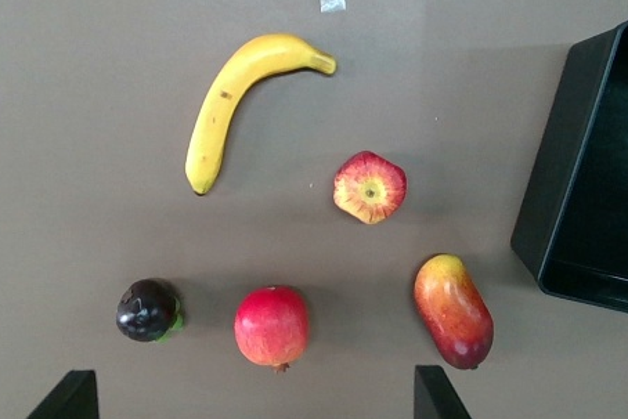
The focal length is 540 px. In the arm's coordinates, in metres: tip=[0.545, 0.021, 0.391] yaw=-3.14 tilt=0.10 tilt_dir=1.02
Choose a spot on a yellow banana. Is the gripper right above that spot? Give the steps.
Yellow banana: at (233, 100)
Spot straight below the gripper: (303, 172)
Gap right in the image ~ -0.064 m
Gap up in the image ~ 0.076 m
Image right, in the arm's axes = (cos(yaw), sin(yaw)) = (cos(-3.14), sin(-3.14)) = (-1.000, -0.002)
Image up, in the arm's axes = (-sin(yaw), cos(yaw)) = (0.002, -1.000)
Move = gap right * image right + gap up * image up = -0.064 * (-1.000, -0.002) + 0.076 * (0.002, -1.000) = (0.064, -0.076) m
Goal = tip + move = (0.545, 0.021) + (0.064, -0.076) = (0.609, -0.055) m
Distance to move = sqrt(0.064**2 + (-0.076)**2) = 0.099 m
Lined up (within 0.02 m)? 0.099 >= 0.02, so no
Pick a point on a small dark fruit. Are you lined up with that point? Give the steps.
Small dark fruit: at (147, 311)
Spot straight below the gripper: (303, 172)
Gap right in the image ~ -0.153 m
Gap up in the image ~ -0.128 m
Image right, in the arm's axes = (cos(yaw), sin(yaw)) = (cos(-3.14), sin(-3.14)) = (-1.000, -0.002)
Image up, in the arm's axes = (-sin(yaw), cos(yaw)) = (0.002, -1.000)
Move = gap right * image right + gap up * image up = -0.153 * (-1.000, -0.002) + (-0.128) * (0.002, -1.000) = (0.153, 0.128) m
Goal = tip + move = (0.545, 0.021) + (0.153, 0.128) = (0.698, 0.149) m
Distance to move = sqrt(0.153**2 + 0.128**2) = 0.199 m
Lined up (within 0.02 m)? 0.199 >= 0.02, so no
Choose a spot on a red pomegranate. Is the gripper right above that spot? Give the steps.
Red pomegranate: at (271, 327)
Spot straight below the gripper: (303, 172)
Gap right in the image ~ -0.029 m
Gap up in the image ~ -0.138 m
Image right, in the arm's axes = (cos(yaw), sin(yaw)) = (cos(-3.14), sin(-3.14)) = (-1.000, -0.002)
Image up, in the arm's axes = (-sin(yaw), cos(yaw)) = (0.002, -1.000)
Move = gap right * image right + gap up * image up = -0.029 * (-1.000, -0.002) + (-0.138) * (0.002, -1.000) = (0.029, 0.138) m
Goal = tip + move = (0.545, 0.021) + (0.029, 0.138) = (0.574, 0.159) m
Distance to move = sqrt(0.029**2 + 0.138**2) = 0.141 m
Lined up (within 0.02 m)? 0.141 >= 0.02, so no
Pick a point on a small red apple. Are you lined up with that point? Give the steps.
Small red apple: at (371, 187)
Spot straight below the gripper: (303, 172)
Gap right in the image ~ 0.065 m
Gap up in the image ~ -0.004 m
Image right, in the arm's axes = (cos(yaw), sin(yaw)) = (cos(-3.14), sin(-3.14)) = (-1.000, -0.002)
Image up, in the arm's axes = (-sin(yaw), cos(yaw)) = (0.002, -1.000)
Move = gap right * image right + gap up * image up = 0.065 * (-1.000, -0.002) + (-0.004) * (0.002, -1.000) = (-0.065, 0.004) m
Goal = tip + move = (0.545, 0.021) + (-0.065, 0.004) = (0.480, 0.025) m
Distance to move = sqrt((-0.065)**2 + 0.004**2) = 0.065 m
Lined up (within 0.02 m)? 0.065 >= 0.02, so no
